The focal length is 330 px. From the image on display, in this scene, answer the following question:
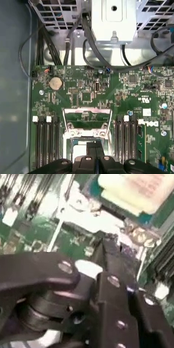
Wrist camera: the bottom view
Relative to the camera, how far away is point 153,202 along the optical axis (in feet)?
0.68

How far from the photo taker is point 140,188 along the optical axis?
0.20 m

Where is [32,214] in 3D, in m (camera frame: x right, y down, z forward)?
(-0.036, -0.030, 0.215)

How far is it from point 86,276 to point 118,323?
0.123ft

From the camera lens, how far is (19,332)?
0.10 meters

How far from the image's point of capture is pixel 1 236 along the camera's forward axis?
22.8cm

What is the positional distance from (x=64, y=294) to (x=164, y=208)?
13.0cm

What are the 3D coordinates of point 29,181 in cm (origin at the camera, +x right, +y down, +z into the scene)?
(-3.6, -4.9, 20.5)

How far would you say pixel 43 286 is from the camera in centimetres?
10.3

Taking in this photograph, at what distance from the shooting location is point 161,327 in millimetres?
108

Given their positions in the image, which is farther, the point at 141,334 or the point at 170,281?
the point at 170,281

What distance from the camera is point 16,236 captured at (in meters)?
0.23

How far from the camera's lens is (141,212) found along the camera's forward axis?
8.31 inches

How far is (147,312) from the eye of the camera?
0.379 feet

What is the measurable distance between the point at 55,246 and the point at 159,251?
0.241 ft

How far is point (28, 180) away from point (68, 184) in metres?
0.03

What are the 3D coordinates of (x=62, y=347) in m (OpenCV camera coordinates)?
(-0.006, 0.022, 0.083)

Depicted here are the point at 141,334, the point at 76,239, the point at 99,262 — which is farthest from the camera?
the point at 76,239

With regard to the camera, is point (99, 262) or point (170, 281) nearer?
point (99, 262)

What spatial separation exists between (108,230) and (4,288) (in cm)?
13.4

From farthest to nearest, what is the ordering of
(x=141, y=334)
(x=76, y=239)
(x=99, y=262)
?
(x=76, y=239) > (x=99, y=262) > (x=141, y=334)

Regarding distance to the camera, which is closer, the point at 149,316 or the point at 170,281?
the point at 149,316
